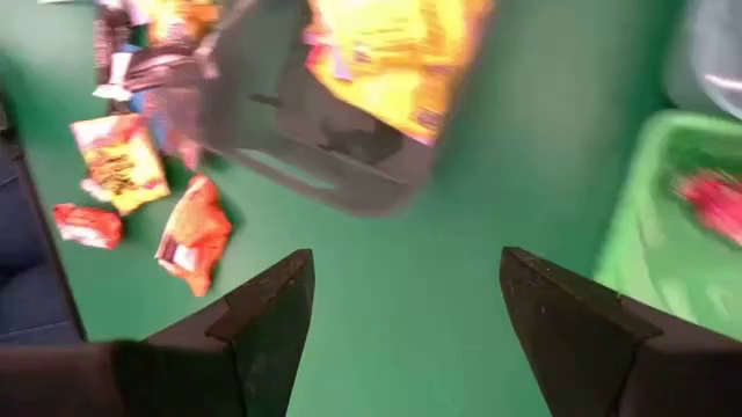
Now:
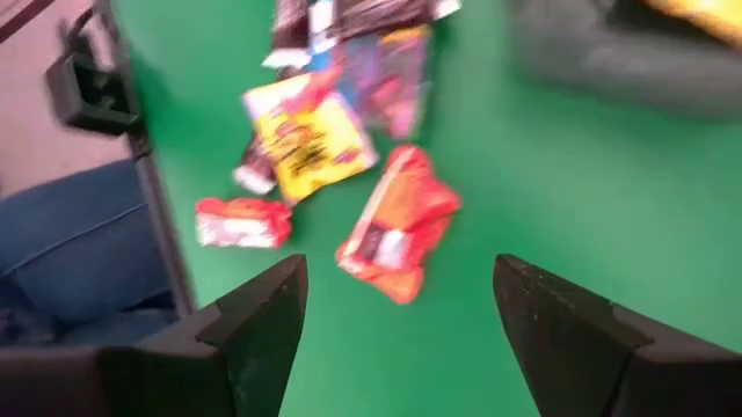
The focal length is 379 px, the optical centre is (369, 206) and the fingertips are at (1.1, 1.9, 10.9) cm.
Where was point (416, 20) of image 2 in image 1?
[188, 81]
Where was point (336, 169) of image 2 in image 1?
[147, 192]
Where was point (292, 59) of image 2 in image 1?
[115, 94]
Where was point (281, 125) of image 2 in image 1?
[97, 156]
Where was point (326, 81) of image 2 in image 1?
[130, 122]
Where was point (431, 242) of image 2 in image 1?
[215, 254]
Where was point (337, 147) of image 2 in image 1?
[143, 176]
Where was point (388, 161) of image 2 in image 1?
[185, 189]
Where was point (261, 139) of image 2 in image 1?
[90, 163]
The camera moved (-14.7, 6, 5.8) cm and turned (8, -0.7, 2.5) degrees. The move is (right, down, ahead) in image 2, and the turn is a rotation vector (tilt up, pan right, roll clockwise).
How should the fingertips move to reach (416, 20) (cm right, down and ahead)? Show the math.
In image 1: (188, 81)
Lens distortion: small
With the camera's turn undone = (188, 81) rotated by (-8, 0.7, -2.5) degrees = (196, 145)
Parallax in x = 196 − 416 = -220 px
Pixels from centre = 196 − 369 = -173 px
Depth = (focal length × move right − pixels from centre × move ahead) / parallax = (379 × (-14.7) − (-173) × 5.8) / (-220) = (-5571.3 − (-1003.4)) / (-220) = -4567.9 / (-220) = 20.8 cm
Right of the camera = (x − centre x) × depth / focal length = (416 − 369) × 20.8 / 379 = 2.6 cm
Down from the camera = (y − centre y) × depth / focal length = (20 − 206) × 20.8 / 379 = -10.2 cm
From the fingertips = (right, down, depth) − fingertips = (2.6, -10.2, 20.8) − (1.1, 1.9, 10.9) = (1.5, -12.1, 9.9) cm
If I closed now, would that point be between the fingertips? no
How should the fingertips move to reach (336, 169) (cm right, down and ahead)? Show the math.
In image 1: (147, 192)
Lens distortion: small
With the camera's turn undone = (147, 192) rotated by (-8, 0.7, -2.5) degrees = (153, 255)
Parallax in x = 153 − 336 = -183 px
Pixels from centre = 153 − 369 = -216 px
Depth = (focal length × move right − pixels from centre × move ahead) / parallax = (379 × (-14.7) − (-216) × 5.8) / (-183) = (-5571.3 − (-1252.8)) / (-183) = -4318.5 / (-183) = 23.6 cm
Right of the camera = (x − centre x) × depth / focal length = (336 − 369) × 23.6 / 379 = -2.1 cm
Down from the camera = (y − centre y) × depth / focal length = (169 − 206) × 23.6 / 379 = -2.3 cm
From the fingertips = (right, down, depth) − fingertips = (-2.1, -2.3, 23.6) − (1.1, 1.9, 10.9) = (-3.2, -4.2, 12.7) cm
If I closed now, would that point be between the fingertips? no
